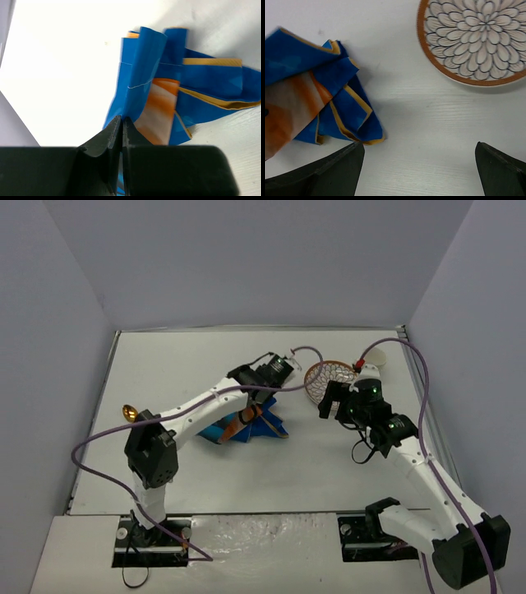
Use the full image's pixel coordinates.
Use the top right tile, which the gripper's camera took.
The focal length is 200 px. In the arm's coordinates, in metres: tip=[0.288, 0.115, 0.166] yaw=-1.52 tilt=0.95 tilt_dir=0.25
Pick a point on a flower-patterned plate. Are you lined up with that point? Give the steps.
Flower-patterned plate: pixel (489, 39)
Where the gripper would land if lowered straight down: (448, 137)
Offset right in the image ~ 0.066 m
Offset up in the image ~ 0.147 m
Image right, in the arm's axes = (cos(yaw), sin(yaw)) = (cos(-1.52), sin(-1.52)) = (0.051, -0.999)
Image up, in the arm's axes = (-sin(yaw), cos(yaw)) = (0.999, 0.051)
Move = offset right * image right + offset up * image up = 0.066 * (0.051, -0.999) + 0.147 * (0.999, 0.051) = (0.150, -0.058) m
Target = tip + move = (0.288, 0.115) + (0.150, -0.058) = (0.438, 0.057) m
Length of the move = sqrt(0.150**2 + (-0.058)**2) = 0.161 m
Lined up (within 0.02 m)? 0.161 >= 0.02, so no
